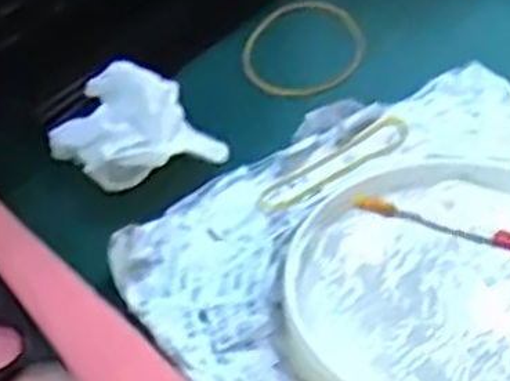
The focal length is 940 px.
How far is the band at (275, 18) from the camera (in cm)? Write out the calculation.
Edges: (242, 49), (366, 49)
True size ≈ 5.8 cm
Size in the image = 366 - 242 = 124 px
Depth = focal length * true size / size in the image = 940 * 5.8 / 124 = 44.0 cm
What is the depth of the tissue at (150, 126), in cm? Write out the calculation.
Edges: (103, 69), (226, 162)
True size ≈ 6.2 cm
Size in the image = sqrt((226 - 103)^2 + (162 - 69)^2) = 154 px
Depth = focal length * true size / size in the image = 940 * 6.2 / 154 = 37.8 cm
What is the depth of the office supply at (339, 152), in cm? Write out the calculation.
Edges: (261, 208), (406, 121)
True size ≈ 6.8 cm
Size in the image = sqrt((406 - 261)^2 + (208 - 121)^2) = 169 px
Depth = focal length * true size / size in the image = 940 * 6.8 / 169 = 37.8 cm
